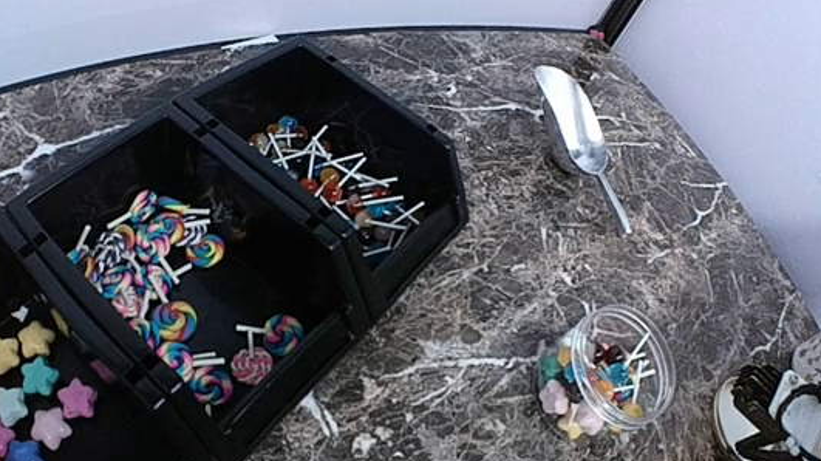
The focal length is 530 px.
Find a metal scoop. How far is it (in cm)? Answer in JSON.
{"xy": [568, 112], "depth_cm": 45.4}
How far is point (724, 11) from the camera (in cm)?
55.3
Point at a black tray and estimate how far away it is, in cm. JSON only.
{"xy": [300, 81], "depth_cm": 37.8}
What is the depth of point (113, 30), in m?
0.41
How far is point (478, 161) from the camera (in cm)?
45.5
